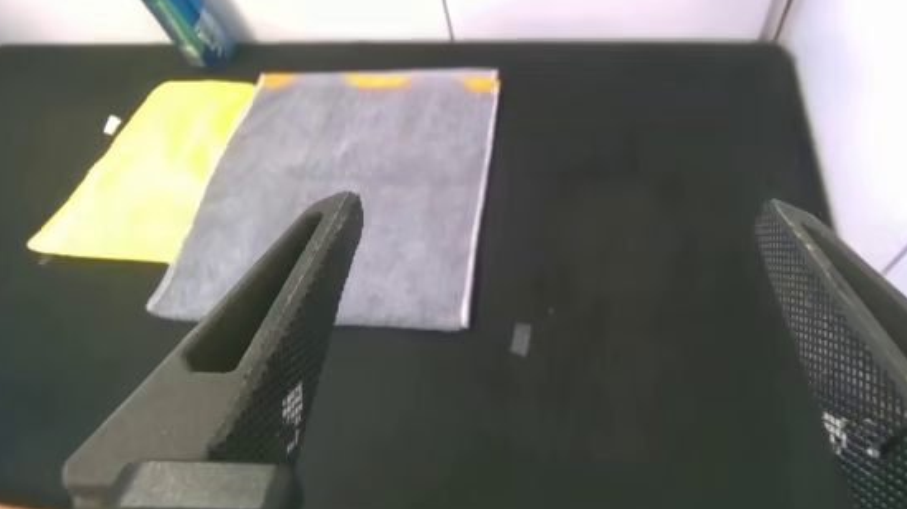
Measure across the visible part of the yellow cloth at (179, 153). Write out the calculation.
True span ≈ 28.0 cm
Edge pixels: (95, 257), (238, 83)
Span in the image = √((238 - 95)² + (257 - 83)²) = 225 px
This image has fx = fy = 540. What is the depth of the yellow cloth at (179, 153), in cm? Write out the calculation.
Distance from the camera = focal length × true span / span in the image = 540 × 28.0 / 225 = 67.2 cm
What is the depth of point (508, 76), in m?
0.69
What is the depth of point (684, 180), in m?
0.57
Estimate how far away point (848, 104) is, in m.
0.51
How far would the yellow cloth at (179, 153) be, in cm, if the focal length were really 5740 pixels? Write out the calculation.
Distance from the camera = focal length × true span / span in the image = 5740 × 28.0 / 225 = 714.3 cm
